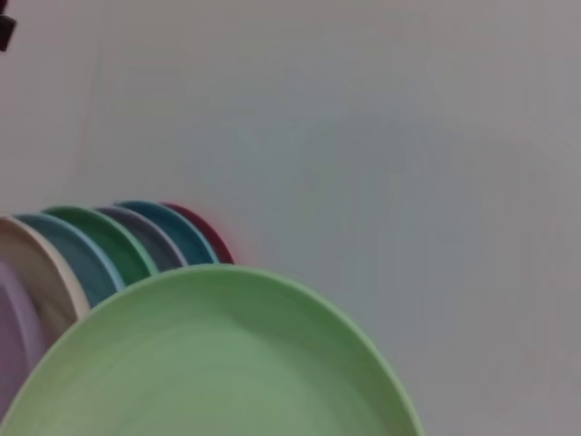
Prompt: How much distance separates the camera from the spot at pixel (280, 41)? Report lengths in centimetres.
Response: 49.3 centimetres

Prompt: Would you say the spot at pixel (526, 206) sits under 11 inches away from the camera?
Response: nope

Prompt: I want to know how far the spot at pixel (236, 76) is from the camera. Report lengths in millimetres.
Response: 514 millimetres

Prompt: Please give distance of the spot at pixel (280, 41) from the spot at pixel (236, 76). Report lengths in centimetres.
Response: 5.4 centimetres

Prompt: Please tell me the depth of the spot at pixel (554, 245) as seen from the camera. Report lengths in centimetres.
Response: 40.2 centimetres

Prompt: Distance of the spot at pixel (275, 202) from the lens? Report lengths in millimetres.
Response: 498 millimetres

